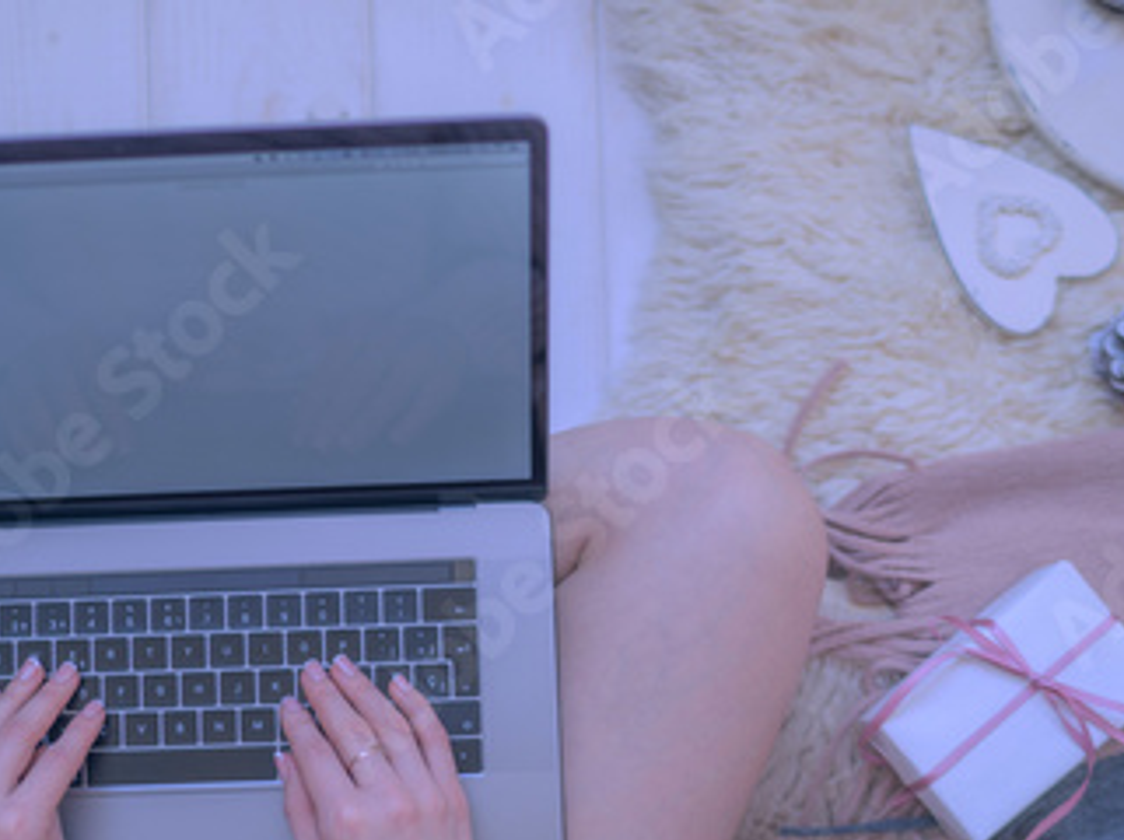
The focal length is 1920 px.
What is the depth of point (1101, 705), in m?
1.026
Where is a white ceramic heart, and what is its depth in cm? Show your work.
Pixel: (1010, 229)
Endpoints: (912, 134), (1073, 278)
Size in pixels = sqrt((1073 - 912)^2 + (278 - 134)^2) = 216 px
Physical size ≈ 12.7 cm
Distance = focal length * physical size / size in pixels = 1920 * 12.7 / 216 = 112.9 cm
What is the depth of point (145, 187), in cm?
80.8
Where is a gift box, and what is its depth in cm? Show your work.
Pixel: (1017, 705)
Endpoints: (908, 785), (1122, 624)
Size in pixels = sqrt((1122 - 908)^2 + (785 - 624)^2) = 268 px
Physical size ≈ 14.3 cm
Distance = focal length * physical size / size in pixels = 1920 * 14.3 / 268 = 102.4 cm
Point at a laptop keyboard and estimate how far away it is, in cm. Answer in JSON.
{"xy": [201, 659], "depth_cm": 90.0}
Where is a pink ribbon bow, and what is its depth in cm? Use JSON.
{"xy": [1041, 684], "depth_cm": 101.9}
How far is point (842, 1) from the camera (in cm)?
114.0
